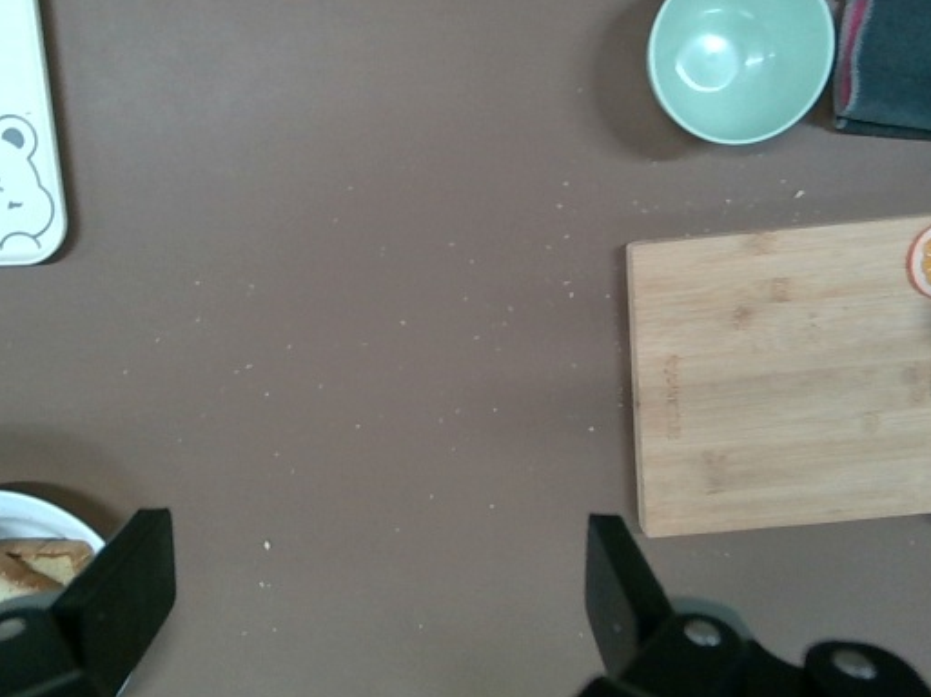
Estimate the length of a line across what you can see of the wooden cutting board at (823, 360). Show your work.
Real span ≈ 23.5 cm
Endpoints: (812, 227), (837, 519)
Span in pixels = √((837 − 812)² + (519 − 227)²) = 293 px
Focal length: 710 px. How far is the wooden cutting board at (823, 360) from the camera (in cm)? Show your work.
Depth = focal length × real span / span in pixels = 710 × 23.5 / 293 = 56.9 cm
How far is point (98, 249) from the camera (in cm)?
54.0
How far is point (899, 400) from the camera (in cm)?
53.5
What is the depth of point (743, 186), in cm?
52.2
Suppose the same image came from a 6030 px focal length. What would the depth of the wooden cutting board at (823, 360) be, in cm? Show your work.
Depth = focal length × real span / span in pixels = 6030 × 23.5 / 293 = 483.6 cm
